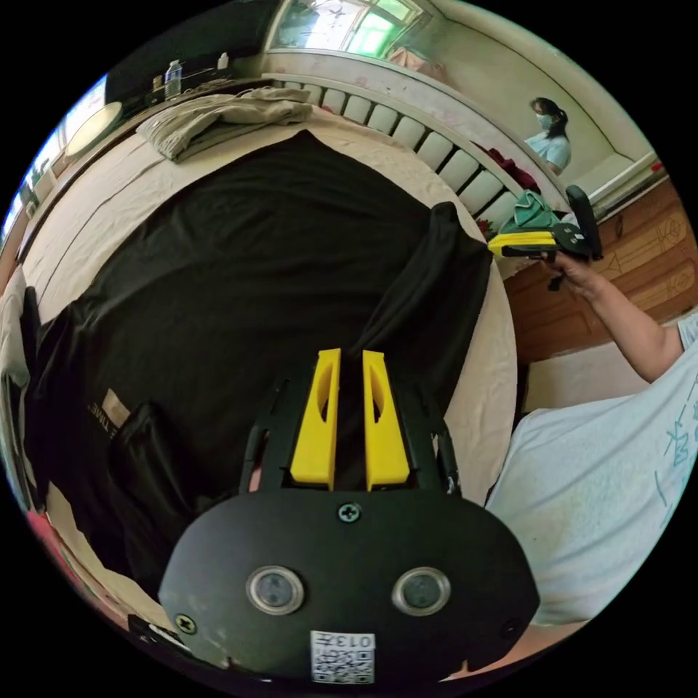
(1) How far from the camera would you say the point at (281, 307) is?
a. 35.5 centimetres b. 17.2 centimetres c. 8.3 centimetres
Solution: b
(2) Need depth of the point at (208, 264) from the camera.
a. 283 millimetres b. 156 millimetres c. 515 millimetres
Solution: b
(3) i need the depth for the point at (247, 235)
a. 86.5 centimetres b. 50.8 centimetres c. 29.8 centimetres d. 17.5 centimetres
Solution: d
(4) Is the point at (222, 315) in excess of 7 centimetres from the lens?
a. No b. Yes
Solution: b
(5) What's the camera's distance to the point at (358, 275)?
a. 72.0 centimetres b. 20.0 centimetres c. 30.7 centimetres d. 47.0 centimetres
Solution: b
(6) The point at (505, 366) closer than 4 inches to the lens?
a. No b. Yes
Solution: a
